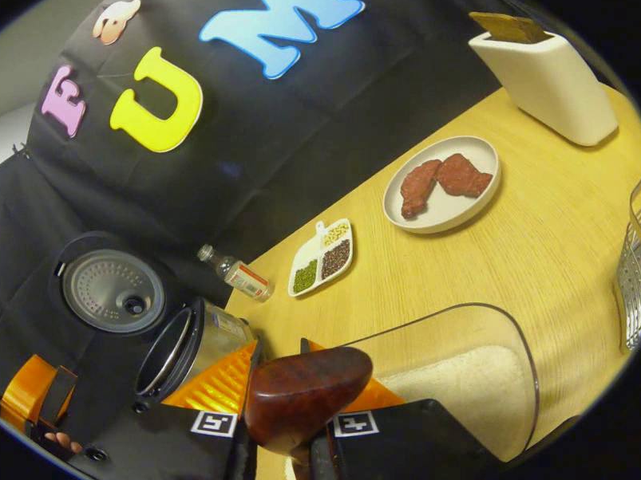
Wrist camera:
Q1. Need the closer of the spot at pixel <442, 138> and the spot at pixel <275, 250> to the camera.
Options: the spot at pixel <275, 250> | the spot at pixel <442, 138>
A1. the spot at pixel <442, 138>

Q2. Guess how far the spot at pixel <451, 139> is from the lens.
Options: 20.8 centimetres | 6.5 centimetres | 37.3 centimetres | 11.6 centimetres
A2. 37.3 centimetres

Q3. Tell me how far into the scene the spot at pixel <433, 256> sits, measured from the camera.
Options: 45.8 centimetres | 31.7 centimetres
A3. 31.7 centimetres

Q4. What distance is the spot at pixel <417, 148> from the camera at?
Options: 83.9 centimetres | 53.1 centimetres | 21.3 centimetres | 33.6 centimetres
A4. 53.1 centimetres

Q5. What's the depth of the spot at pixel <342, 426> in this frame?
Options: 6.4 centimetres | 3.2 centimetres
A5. 6.4 centimetres

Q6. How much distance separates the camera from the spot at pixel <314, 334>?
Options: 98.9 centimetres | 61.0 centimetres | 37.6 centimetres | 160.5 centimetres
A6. 37.6 centimetres

